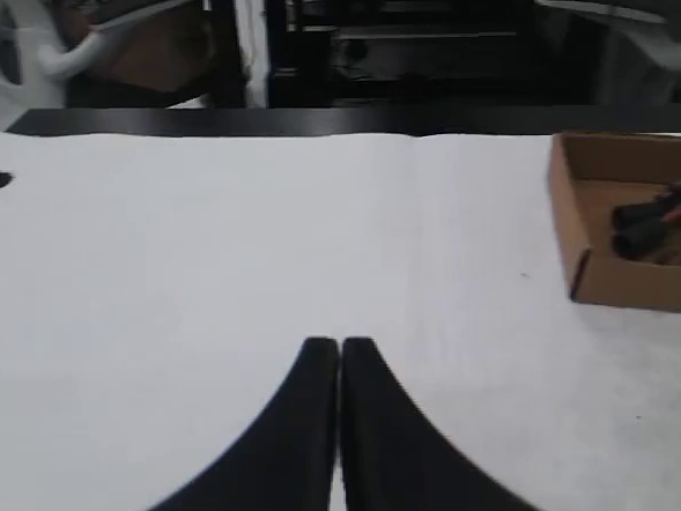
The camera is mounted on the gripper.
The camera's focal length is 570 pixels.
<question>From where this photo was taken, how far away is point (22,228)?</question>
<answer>450 mm</answer>
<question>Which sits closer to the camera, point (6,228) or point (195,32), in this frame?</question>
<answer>Point (6,228)</answer>
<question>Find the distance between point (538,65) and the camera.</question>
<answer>2367 mm</answer>
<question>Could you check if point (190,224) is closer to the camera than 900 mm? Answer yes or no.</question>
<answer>Yes</answer>
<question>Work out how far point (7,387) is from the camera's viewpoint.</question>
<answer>330 mm</answer>
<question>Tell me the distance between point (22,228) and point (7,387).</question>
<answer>166 mm</answer>
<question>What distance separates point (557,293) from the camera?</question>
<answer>374 mm</answer>
